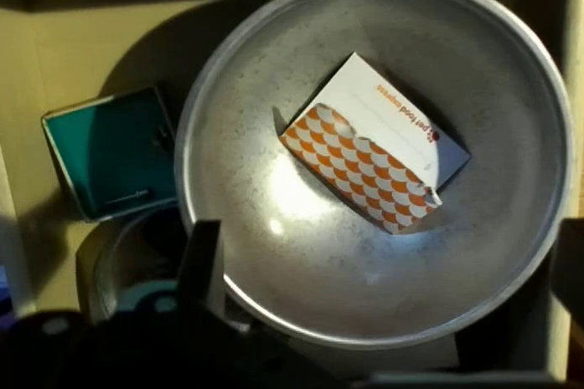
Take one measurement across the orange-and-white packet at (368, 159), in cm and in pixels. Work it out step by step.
Physical size ≈ 7.0 cm
Edge pixels: (337, 194), (416, 106)
Size in pixels = √((416 − 337)² + (194 − 106)²) = 118 px
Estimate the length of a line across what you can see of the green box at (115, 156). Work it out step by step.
Physical size ≈ 7.1 cm
Edge pixels: (101, 99), (130, 213)
Size in pixels = √((130 − 101)² + (213 − 99)²) = 118 px
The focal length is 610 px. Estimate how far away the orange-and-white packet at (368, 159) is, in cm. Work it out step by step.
Depth = focal length × physical size / size in pixels = 610 × 7.0 / 118 = 36.2 cm
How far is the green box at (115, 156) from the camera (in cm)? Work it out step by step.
Depth = focal length × physical size / size in pixels = 610 × 7.1 / 118 = 36.7 cm
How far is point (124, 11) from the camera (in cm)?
35.3
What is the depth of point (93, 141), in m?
0.366
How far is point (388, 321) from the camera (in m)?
0.339
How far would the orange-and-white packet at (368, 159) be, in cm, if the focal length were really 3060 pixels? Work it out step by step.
Depth = focal length × physical size / size in pixels = 3060 × 7.0 / 118 = 181.5 cm
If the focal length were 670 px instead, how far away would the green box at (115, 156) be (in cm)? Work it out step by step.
Depth = focal length × physical size / size in pixels = 670 × 7.1 / 118 = 40.3 cm
